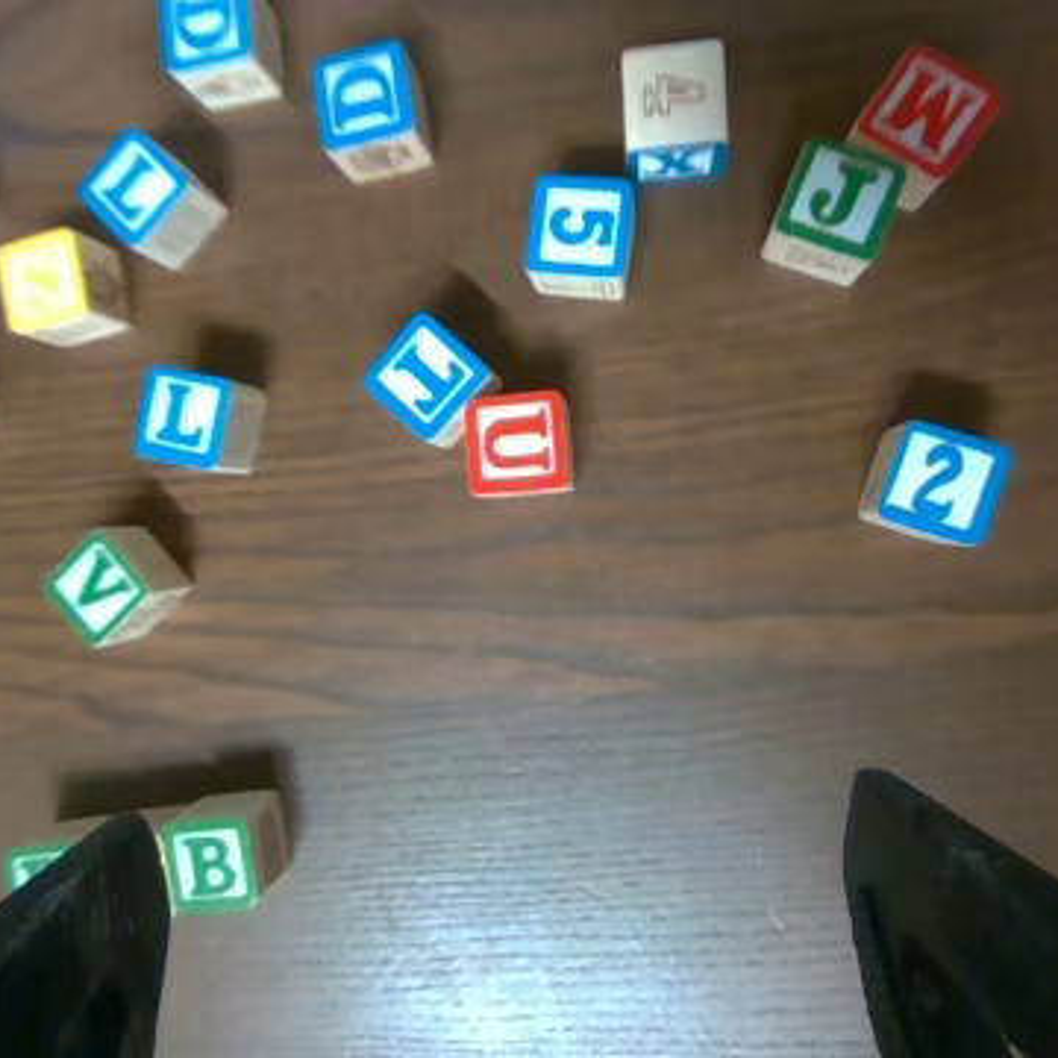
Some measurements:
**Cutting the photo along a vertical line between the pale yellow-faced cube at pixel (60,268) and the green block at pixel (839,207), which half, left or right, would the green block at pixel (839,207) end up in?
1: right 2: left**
1

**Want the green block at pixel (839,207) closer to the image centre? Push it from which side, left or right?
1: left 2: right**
2

